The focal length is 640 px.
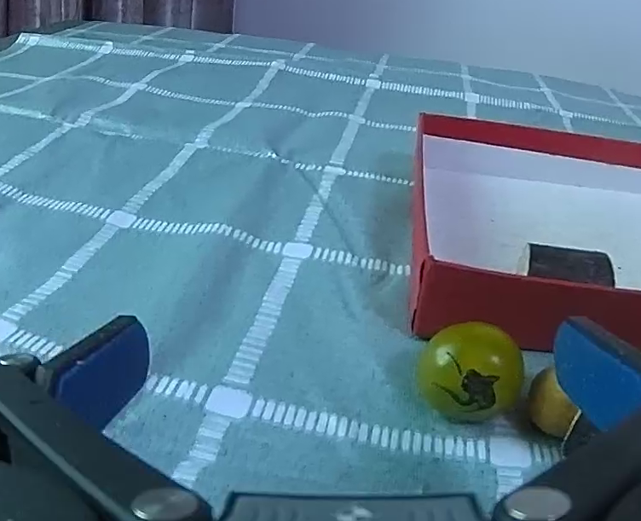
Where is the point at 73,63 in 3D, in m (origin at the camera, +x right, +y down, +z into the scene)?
(-0.227, -0.172, 0.529)

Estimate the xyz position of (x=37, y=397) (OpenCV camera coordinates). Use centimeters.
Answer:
(-4.2, 2.1, 8.7)

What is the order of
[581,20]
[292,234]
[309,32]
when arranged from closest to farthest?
[292,234], [581,20], [309,32]

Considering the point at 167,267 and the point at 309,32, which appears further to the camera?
the point at 309,32

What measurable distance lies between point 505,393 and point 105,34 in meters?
0.643

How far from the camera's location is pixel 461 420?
19.7 cm

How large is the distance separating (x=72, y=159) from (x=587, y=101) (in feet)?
1.641

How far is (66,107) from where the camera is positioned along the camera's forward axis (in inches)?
16.58

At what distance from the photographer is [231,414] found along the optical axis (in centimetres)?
19.0

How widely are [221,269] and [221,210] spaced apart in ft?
0.179

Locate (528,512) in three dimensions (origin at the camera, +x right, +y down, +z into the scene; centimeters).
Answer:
(2.2, 2.8, 6.2)

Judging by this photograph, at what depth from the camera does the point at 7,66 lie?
51.0 cm

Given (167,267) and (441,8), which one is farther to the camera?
(441,8)

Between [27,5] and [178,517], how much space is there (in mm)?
962

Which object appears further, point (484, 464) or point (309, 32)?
point (309, 32)

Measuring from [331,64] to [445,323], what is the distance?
447mm

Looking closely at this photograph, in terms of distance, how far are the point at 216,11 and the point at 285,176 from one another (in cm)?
110.7

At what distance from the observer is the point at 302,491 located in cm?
16.6

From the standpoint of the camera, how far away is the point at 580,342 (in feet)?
0.408

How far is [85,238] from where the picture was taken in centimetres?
27.4

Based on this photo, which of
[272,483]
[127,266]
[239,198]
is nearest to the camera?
[272,483]

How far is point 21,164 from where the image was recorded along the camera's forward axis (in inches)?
13.06

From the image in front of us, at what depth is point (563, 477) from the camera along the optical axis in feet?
0.223
